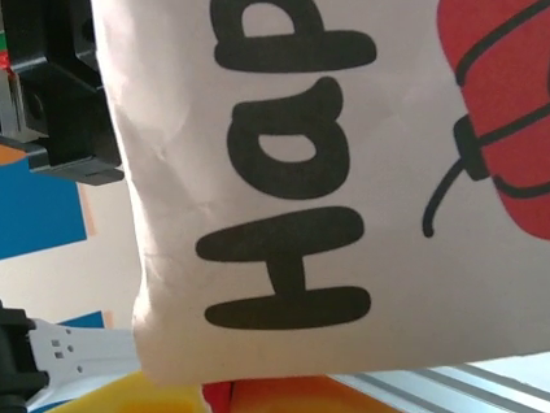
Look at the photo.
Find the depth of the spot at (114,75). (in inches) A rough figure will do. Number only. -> 2
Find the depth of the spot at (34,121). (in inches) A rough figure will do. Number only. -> 4
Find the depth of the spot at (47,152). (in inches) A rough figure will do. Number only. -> 5
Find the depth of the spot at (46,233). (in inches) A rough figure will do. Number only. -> 31
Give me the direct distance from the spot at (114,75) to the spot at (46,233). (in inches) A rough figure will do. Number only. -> 32
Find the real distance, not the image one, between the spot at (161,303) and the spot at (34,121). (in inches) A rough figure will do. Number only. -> 3
